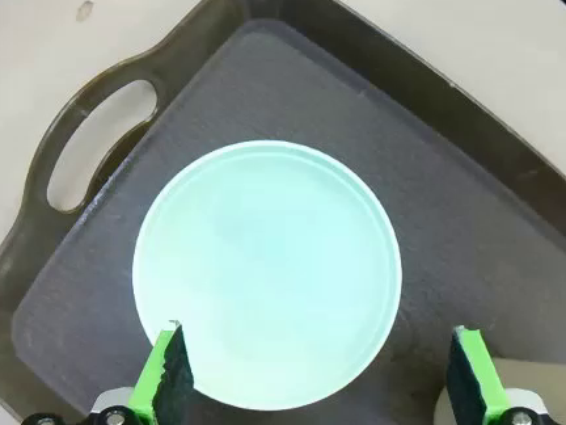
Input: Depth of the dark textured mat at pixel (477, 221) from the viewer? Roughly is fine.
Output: Estimated at 259 millimeters.
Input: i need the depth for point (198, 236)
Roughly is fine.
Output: 197 millimeters.
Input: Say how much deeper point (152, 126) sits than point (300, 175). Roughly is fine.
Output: Looks like 54 millimeters.
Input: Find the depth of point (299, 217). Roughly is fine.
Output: It's roughly 203 millimeters from the lens.
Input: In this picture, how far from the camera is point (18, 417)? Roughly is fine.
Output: 202 millimeters or so.
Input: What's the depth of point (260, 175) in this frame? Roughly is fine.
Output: The depth is 201 millimeters.
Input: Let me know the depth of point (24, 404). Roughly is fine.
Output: Depth: 209 millimeters.
